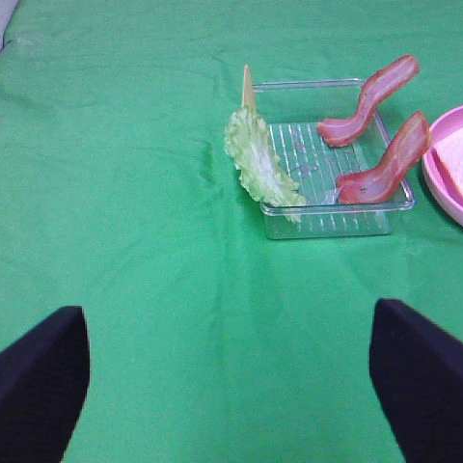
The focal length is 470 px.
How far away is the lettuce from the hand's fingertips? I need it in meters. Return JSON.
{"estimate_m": 0.311}
